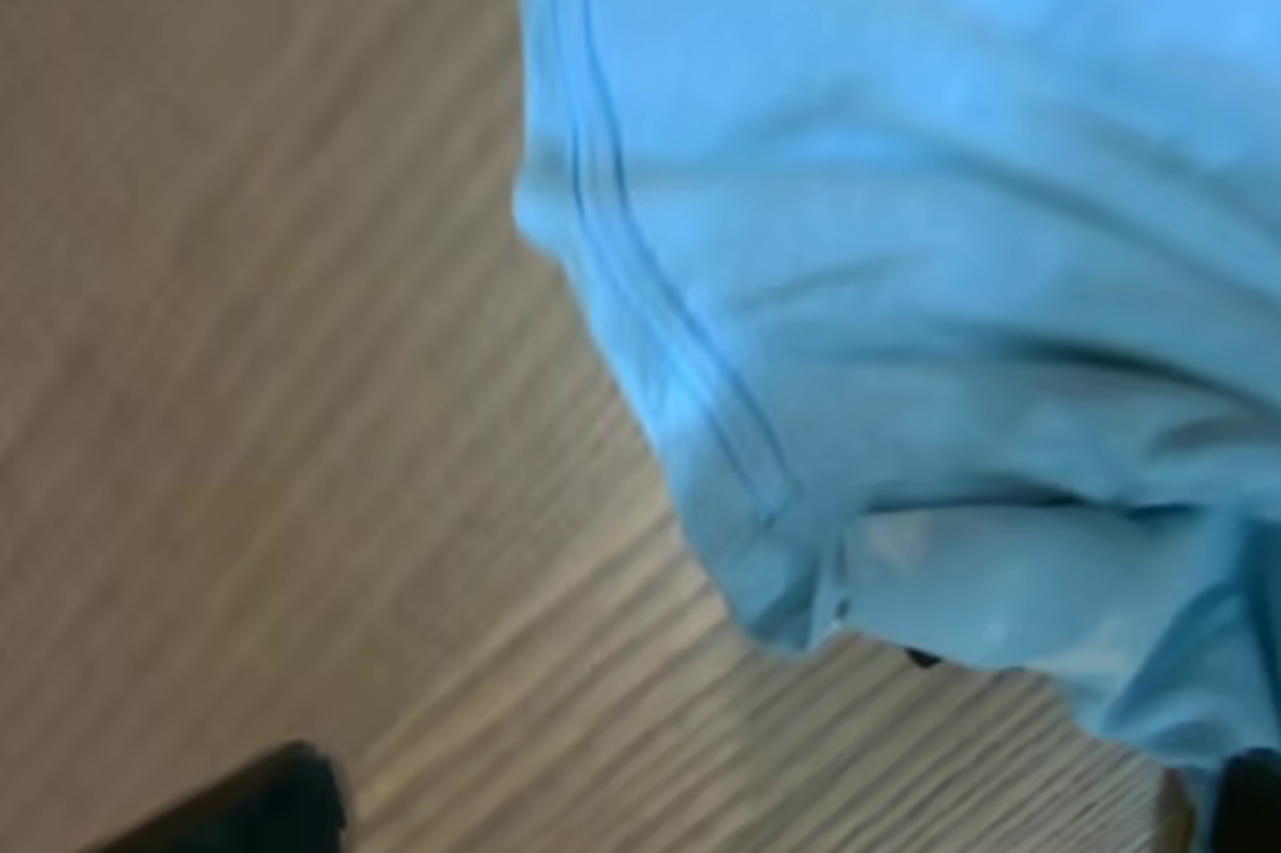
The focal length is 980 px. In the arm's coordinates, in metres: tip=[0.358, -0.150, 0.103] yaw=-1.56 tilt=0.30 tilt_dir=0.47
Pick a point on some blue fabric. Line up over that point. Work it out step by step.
Blue fabric: pixel (1128, 414)
Spot straight below the gripper: (838, 557)
Gap right in the image ≈ 0.050 m
Gap up in the image ≈ 0.026 m
Image right, in the arm's axes = (cos(yaw), sin(yaw)) = (cos(-1.56), sin(-1.56)) = (0.011, -1.000)
Image up, in the arm's axes = (-sin(yaw), cos(yaw)) = (1.000, 0.011)
Move = gap right × image right + gap up × image up = 0.050 × (0.011, -1.000) + 0.026 × (1.000, 0.011) = (0.027, -0.050) m
Goal = tip + move = (0.358, -0.150) + (0.027, -0.050) = (0.385, -0.200) m
Length of the move = √(0.027² + (-0.050)²) = 0.057 m
Lined up before the move (within 0.02 m)? 0.057 ≥ 0.02, so no
